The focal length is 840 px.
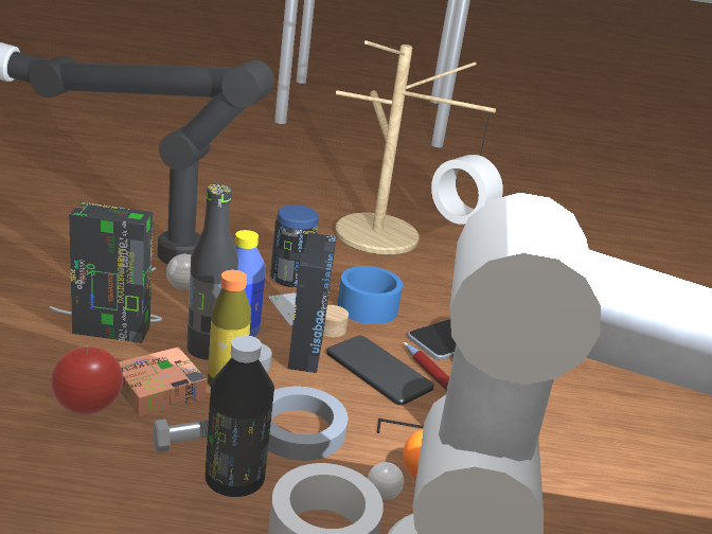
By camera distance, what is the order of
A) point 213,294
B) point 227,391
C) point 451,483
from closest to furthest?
1. point 451,483
2. point 227,391
3. point 213,294

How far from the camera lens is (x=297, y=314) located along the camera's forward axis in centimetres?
107.5

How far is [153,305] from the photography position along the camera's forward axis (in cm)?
121.1

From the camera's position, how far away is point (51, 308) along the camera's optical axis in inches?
45.84

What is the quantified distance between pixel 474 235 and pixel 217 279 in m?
0.470

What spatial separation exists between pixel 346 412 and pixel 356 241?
501 millimetres

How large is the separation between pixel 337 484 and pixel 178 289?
1.623 feet

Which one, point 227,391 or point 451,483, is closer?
point 451,483

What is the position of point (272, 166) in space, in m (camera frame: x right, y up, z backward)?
(-0.173, 0.209, -1.757)

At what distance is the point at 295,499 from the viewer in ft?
2.835

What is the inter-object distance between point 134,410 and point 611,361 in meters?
0.577

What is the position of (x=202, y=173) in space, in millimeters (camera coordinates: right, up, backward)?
(-305, 186, -1676)

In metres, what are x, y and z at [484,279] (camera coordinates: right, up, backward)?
(0.093, -0.009, -0.609)

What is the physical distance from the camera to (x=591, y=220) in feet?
5.653

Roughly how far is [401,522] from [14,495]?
39.2cm

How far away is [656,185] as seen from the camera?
1970 mm

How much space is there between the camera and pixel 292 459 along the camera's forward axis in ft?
3.140

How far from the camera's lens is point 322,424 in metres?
1.021

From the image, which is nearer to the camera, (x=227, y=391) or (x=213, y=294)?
(x=227, y=391)

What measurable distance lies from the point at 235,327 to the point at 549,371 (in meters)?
0.476

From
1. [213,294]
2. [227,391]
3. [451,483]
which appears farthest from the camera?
[213,294]

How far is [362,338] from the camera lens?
1191mm
